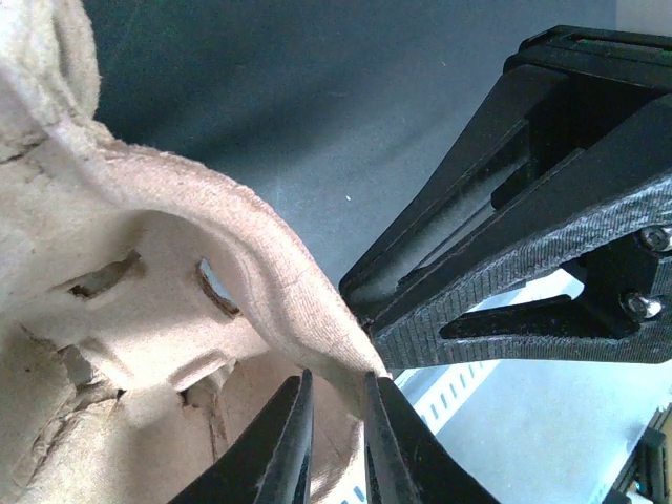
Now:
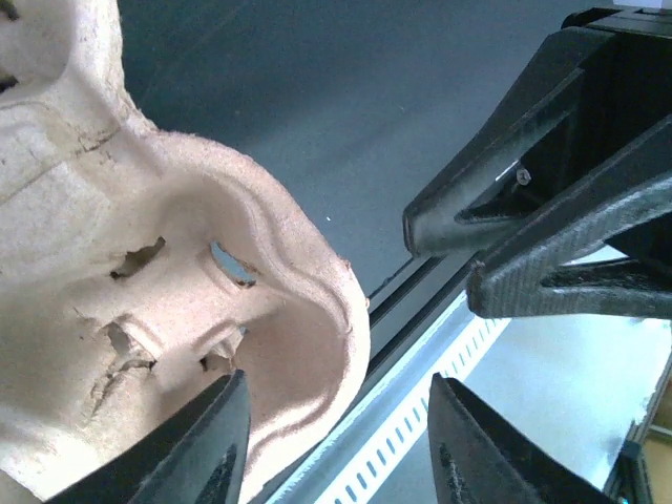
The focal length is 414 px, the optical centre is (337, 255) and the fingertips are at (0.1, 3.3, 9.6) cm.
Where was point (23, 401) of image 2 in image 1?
out of view
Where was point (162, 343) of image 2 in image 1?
[132, 374]
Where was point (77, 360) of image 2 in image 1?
[17, 404]
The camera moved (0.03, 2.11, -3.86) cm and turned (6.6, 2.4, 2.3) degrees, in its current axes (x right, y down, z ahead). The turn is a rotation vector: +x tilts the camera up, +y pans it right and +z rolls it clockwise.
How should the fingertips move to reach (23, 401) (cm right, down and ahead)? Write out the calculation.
Same point in image 1: out of view, so can't triangulate
Depth ≈ 11.0 cm
Right of the camera ≈ -8.5 cm
Down from the camera ≈ 3.9 cm
Offset = (right, down, depth) - fingertips = (-8.5, 3.9, 11.0) - (0.1, 3.3, 9.6) = (-8.6, 0.6, 1.4) cm
Between the fingers? no
